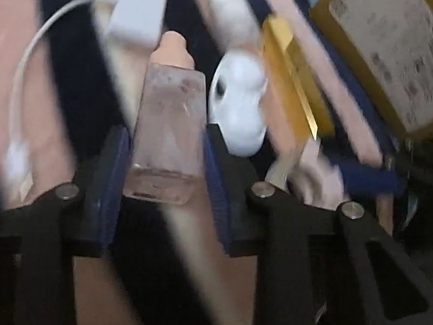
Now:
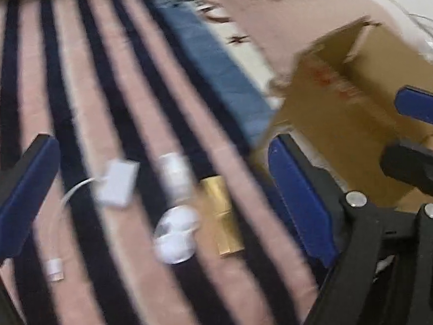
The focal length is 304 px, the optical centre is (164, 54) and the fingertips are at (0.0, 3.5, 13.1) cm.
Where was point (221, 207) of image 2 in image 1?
[296, 62]
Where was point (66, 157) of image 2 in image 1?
out of view
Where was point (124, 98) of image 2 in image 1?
out of view
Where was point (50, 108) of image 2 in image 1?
out of view
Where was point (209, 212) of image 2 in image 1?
[279, 68]
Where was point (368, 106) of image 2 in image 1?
out of view
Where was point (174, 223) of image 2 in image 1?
[234, 79]
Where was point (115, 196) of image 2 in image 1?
[132, 27]
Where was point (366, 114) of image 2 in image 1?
out of view
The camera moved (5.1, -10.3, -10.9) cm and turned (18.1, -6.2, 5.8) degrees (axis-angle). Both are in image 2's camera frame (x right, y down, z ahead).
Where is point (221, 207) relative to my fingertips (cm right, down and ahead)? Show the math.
Match in image 1: (296, 62)
Lens distortion: significant, but it mostly cancels in the depth
Corrected for the turn = (296, 62) rotated by (-18.1, 6.2, -5.8) degrees = (352, 148)
Parallax in x = 352 - 221 = 131 px
Pixels from centre = 352 - 164 = 188 px
Depth = (focal length · move right - pixels from centre · move ahead) / parallax = (304 · 5.1 - 188 · (-10.9)) / 131 = (1550.4 - (-2049.2)) / 131 = 3599.6 / 131 = 27.5 cm
Right of the camera ≈ 5.8 cm
Down from the camera ≈ 15.5 cm
Offset = (right, down, depth) - fingertips = (5.8, 15.5, 27.5) - (0.0, 3.5, 13.1) = (5.8, 12.0, 14.4) cm
Would the fingertips close on that exact spot? no
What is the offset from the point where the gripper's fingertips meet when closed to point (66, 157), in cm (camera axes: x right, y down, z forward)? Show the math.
Match in image 1: out of view, so can't triangulate
Depth by eye ≈ 30.6 cm
Right of the camera ≈ -10.7 cm
Down from the camera ≈ 11.3 cm
Offset = (right, down, depth) - fingertips = (-10.7, 11.3, 30.6) - (0.0, 3.5, 13.1) = (-10.7, 7.8, 17.5) cm
Would the fingertips close on that exact spot? no
